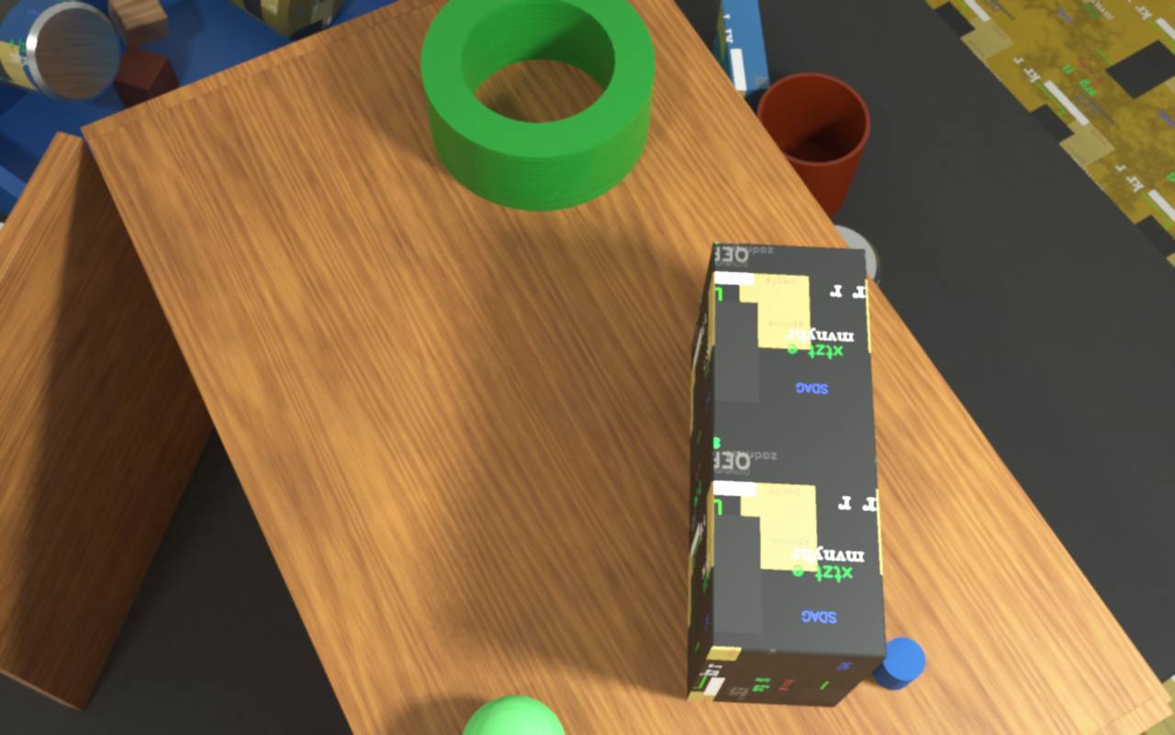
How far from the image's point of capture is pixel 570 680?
1.797 ft

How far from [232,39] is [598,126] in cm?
59.5

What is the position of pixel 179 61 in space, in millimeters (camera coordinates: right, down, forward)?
(-345, -259, 1081)

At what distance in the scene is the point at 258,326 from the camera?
616mm

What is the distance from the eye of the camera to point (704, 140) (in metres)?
0.666

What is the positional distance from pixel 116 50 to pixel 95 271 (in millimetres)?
322

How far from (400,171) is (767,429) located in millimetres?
264

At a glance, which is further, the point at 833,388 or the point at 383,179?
the point at 383,179

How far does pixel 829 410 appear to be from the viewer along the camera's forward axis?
0.494 metres

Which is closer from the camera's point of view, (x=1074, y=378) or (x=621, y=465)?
(x=621, y=465)

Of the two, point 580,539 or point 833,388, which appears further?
point 580,539

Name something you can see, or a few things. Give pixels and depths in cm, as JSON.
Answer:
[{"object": "cube", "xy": [143, 77], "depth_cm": 103.0}]

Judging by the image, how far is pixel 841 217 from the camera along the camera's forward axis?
1.030 m

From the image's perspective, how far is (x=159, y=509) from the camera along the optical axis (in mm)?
886

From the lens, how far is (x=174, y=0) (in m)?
1.108

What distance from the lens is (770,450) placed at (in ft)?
1.595

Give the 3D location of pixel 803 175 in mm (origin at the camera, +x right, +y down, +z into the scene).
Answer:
(162, -144, 958)

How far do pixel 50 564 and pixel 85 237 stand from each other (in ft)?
0.663
